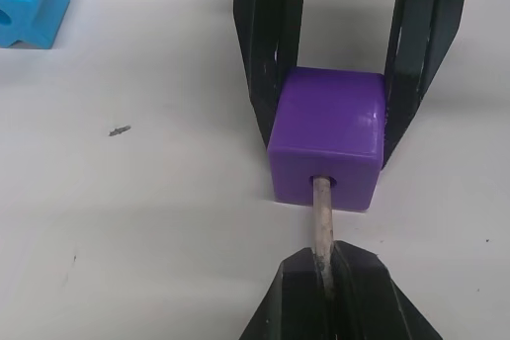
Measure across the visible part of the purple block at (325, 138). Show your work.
Actual size ≈ 2.8 cm
Opposite edges: (272, 134), (382, 143)
Size in the image = √((382 − 272)² + (143 − 134)²) = 110 px
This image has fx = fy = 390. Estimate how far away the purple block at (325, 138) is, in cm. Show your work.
Depth = focal length × actual size / size in the image = 390 × 2.8 / 110 = 9.9 cm
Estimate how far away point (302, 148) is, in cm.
9.8
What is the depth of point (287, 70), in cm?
10.8
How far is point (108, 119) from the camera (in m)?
0.14
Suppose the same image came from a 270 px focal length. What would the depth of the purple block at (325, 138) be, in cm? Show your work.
Depth = focal length × actual size / size in the image = 270 × 2.8 / 110 = 6.9 cm
